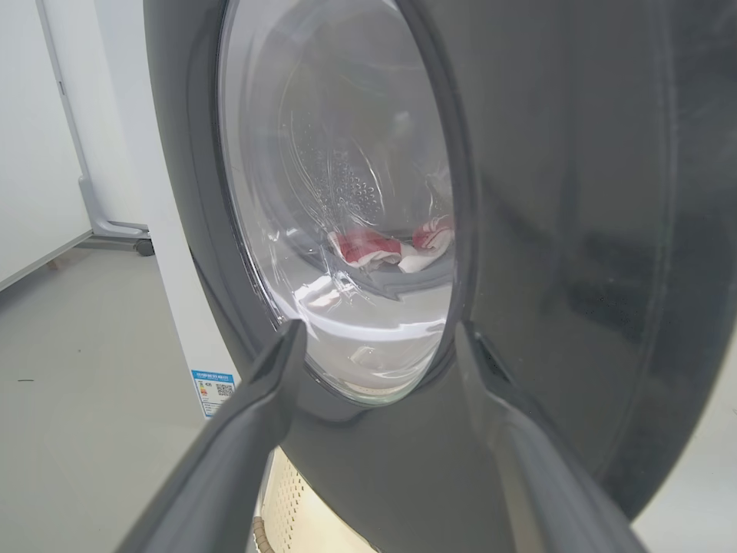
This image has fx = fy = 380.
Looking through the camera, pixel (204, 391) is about 24 in away.
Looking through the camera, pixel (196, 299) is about 20 in away.
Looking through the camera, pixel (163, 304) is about 40 in away.
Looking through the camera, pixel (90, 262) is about 47 in away.
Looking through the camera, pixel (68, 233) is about 44 in away.
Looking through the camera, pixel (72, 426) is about 26 in away.
